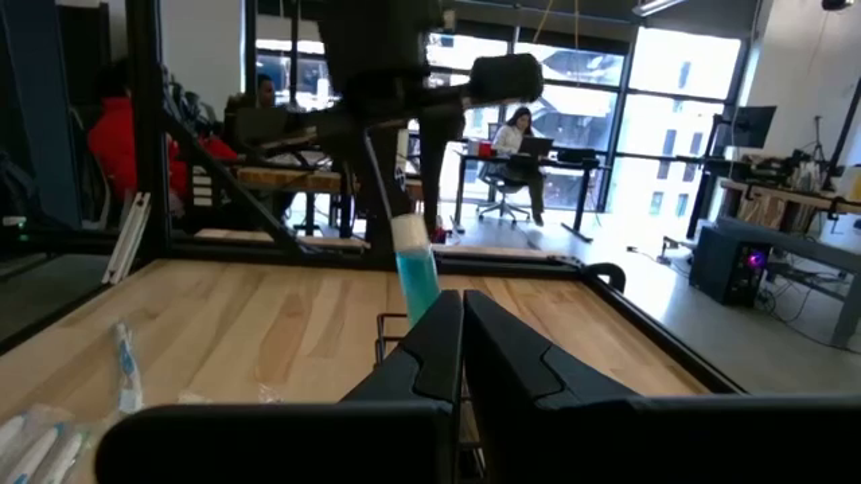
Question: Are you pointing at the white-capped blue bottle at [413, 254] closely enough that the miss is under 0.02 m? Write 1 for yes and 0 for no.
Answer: 0

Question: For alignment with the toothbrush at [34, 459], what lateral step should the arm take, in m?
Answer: 0.288 m to the left, more or less.

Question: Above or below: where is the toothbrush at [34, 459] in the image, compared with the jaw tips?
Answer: In the image, the toothbrush at [34, 459] is below the jaw tips.

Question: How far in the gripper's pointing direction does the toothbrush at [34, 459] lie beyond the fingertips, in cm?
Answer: 13.6 cm forward.

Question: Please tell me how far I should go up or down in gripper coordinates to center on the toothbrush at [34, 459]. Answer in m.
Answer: You'd move 0.198 m down.

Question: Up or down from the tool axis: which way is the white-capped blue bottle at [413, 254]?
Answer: Move the gripper down.

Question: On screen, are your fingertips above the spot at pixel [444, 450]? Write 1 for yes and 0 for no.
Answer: 1.

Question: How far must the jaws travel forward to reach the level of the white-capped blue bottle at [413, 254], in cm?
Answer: The white-capped blue bottle at [413, 254]: 15.2 cm.

